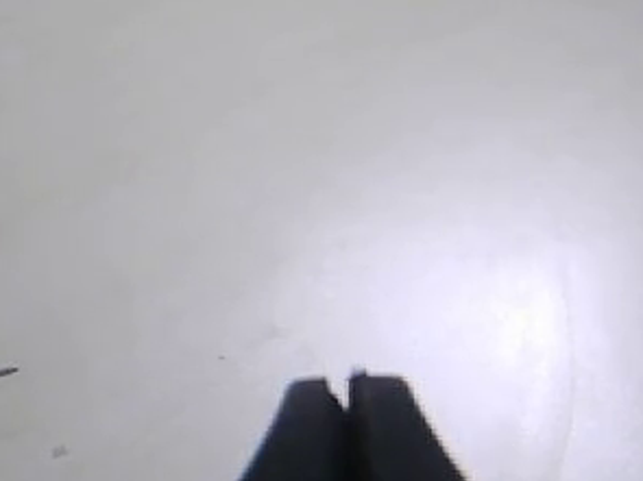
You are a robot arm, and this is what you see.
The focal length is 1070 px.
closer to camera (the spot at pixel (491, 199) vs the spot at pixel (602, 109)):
The spot at pixel (491, 199).
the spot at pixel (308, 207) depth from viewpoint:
451 millimetres.
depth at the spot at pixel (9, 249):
372 millimetres.
